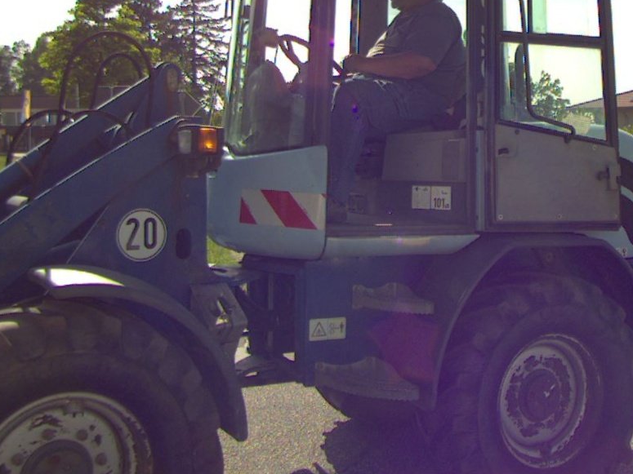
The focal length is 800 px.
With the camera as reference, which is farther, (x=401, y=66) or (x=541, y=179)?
(x=401, y=66)

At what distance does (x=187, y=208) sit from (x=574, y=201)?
1642 millimetres

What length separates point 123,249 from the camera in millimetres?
3118

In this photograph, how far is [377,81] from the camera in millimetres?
3609

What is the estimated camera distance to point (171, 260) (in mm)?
3216

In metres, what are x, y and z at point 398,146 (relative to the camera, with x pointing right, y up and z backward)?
(0.39, 0.41, -3.74)

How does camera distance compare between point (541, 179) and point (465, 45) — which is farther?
point (465, 45)

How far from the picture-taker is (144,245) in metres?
3.20

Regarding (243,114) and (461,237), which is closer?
(461,237)

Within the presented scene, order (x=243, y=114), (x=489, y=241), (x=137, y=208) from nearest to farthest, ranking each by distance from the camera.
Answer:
(x=137, y=208)
(x=489, y=241)
(x=243, y=114)

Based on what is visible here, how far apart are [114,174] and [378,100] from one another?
1198mm

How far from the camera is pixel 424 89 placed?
3.69 meters

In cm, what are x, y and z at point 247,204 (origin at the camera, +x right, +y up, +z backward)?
(-30, 14, -364)

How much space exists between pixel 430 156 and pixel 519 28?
67 cm

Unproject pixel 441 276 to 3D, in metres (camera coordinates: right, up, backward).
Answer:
(0.57, -0.18, -3.66)

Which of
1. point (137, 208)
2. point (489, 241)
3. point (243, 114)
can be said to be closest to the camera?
point (137, 208)

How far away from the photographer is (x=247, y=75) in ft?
13.2

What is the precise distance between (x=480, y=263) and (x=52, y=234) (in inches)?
67.7

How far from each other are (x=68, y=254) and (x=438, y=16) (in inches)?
79.5

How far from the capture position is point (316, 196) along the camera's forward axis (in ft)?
11.1

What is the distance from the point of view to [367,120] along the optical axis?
358cm

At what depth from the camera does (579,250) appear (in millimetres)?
3841

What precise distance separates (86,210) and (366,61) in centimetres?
145
